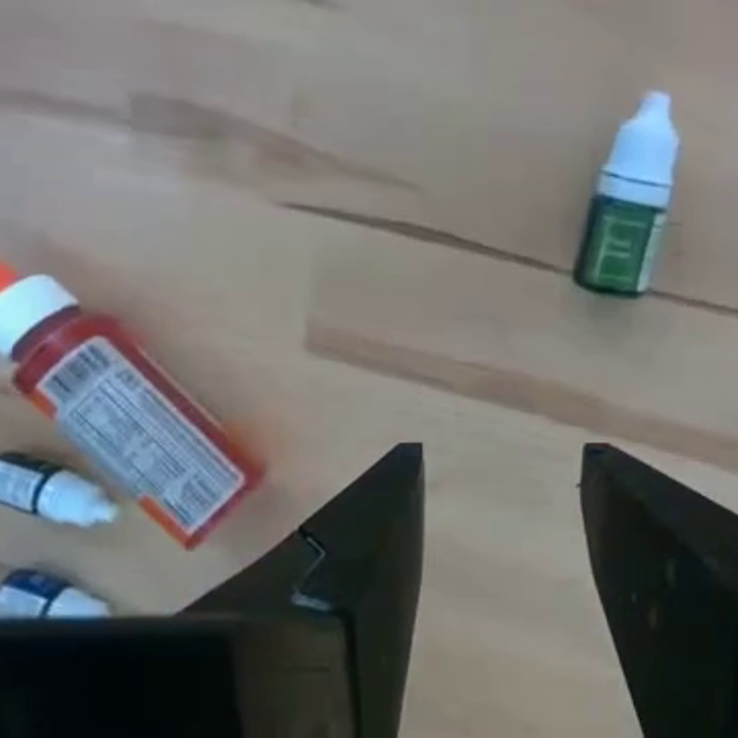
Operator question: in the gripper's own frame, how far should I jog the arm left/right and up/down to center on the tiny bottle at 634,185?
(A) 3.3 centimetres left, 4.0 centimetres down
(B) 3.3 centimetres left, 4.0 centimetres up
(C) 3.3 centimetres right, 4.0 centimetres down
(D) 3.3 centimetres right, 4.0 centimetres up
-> (D) 3.3 centimetres right, 4.0 centimetres up
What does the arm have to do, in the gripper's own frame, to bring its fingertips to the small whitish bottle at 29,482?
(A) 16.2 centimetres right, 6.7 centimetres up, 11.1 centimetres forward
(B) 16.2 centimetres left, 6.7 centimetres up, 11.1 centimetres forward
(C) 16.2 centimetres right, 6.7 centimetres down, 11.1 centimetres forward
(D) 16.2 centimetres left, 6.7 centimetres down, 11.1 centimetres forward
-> (D) 16.2 centimetres left, 6.7 centimetres down, 11.1 centimetres forward
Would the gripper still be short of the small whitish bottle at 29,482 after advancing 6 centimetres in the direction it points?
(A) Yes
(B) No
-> (A) Yes
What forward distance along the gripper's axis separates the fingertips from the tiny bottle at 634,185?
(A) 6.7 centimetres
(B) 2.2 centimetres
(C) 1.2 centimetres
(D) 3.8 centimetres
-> (A) 6.7 centimetres
